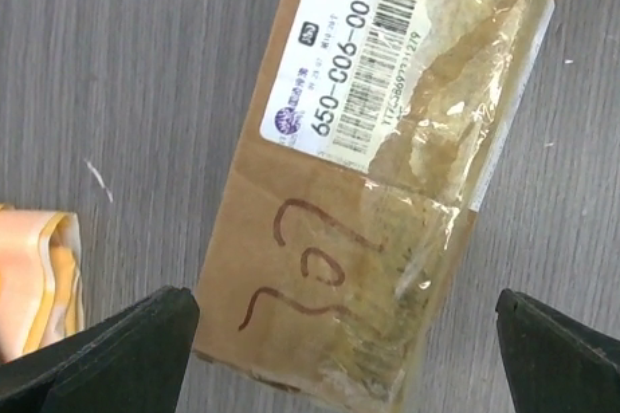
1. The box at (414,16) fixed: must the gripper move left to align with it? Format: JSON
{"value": false}
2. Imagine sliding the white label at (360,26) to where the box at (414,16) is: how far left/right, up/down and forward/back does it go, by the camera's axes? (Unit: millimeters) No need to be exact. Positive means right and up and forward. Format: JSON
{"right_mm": 16, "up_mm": 2, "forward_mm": -2}
